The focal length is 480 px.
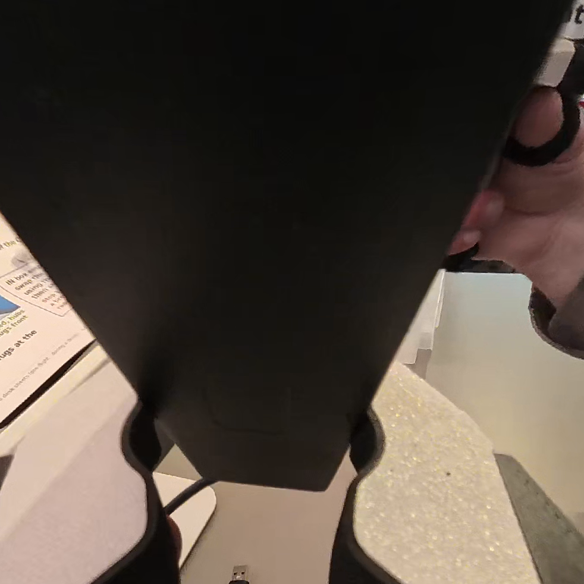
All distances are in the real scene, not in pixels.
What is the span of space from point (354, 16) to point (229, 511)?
1.346 ft

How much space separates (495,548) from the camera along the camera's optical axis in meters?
0.07

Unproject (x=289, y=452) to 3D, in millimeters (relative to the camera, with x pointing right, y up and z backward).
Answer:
(-1, -40, -110)

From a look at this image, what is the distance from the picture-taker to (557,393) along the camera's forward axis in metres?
0.52

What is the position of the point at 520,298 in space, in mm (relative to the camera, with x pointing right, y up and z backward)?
(331, -22, -751)

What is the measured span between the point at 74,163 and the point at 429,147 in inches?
1.33

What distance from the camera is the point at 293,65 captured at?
0.139 ft

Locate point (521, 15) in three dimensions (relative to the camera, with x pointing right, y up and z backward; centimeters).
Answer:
(1.5, 1.8, -4.0)

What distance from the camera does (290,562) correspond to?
1.100 ft

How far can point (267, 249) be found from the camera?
58 mm

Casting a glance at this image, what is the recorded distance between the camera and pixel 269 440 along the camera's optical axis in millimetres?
105

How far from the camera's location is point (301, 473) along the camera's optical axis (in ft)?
0.40

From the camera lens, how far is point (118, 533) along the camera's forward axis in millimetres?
65

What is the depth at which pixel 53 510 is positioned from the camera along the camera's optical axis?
69 mm
